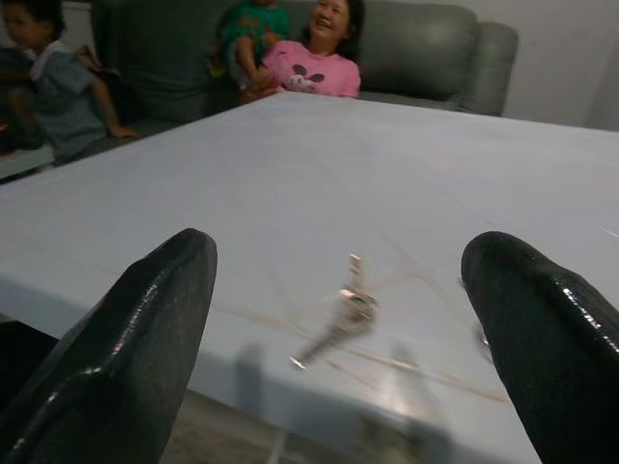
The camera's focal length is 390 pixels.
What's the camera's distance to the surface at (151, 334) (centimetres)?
The camera is 6 centimetres from the surface at (151, 334).
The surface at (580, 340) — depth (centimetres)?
About 6 centimetres from the camera.
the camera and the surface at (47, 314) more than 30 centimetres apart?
No
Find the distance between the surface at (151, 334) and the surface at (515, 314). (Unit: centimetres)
Straight line: 7 centimetres.
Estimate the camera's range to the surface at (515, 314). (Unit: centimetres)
Somewhere near 8 centimetres.
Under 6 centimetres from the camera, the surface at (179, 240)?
No
